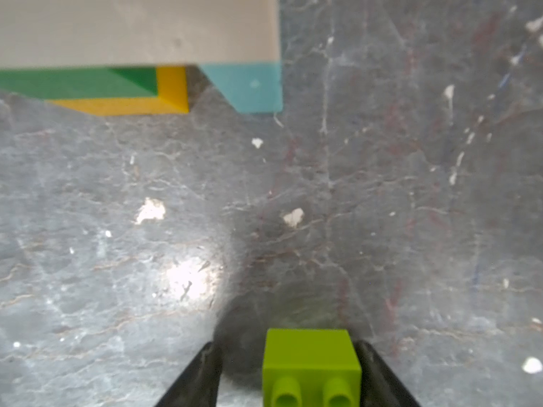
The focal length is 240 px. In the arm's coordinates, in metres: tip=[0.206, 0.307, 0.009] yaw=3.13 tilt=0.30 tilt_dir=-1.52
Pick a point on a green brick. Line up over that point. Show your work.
Green brick: pixel (310, 369)
Spot straight below the gripper: (291, 353)
Error right in the image ≈ 0.007 m
Error up in the image ≈ 0.008 m, ignoring height (the point only appears below the landing spot because of the viewpoint)
Image right, in the arm's axes = (cos(yaw), sin(yaw)) = (cos(3.13), sin(3.13)) = (-1.000, 0.012)
Image up, in the arm's axes = (-sin(yaw), cos(yaw)) = (-0.012, -1.000)
Move = error right × image right + error up × image up = 0.007 × (-1.000, 0.012) + 0.008 × (-0.012, -1.000) = (-0.007, -0.008) m
New position = tip + move = (0.206, 0.307) + (-0.007, -0.008) = (0.199, 0.299) m
Length of the move = √((-0.007)² + (-0.008)²) = 0.011 m
Lined up before moving (within 0.02 m)? 0.011 < 0.02, so yes
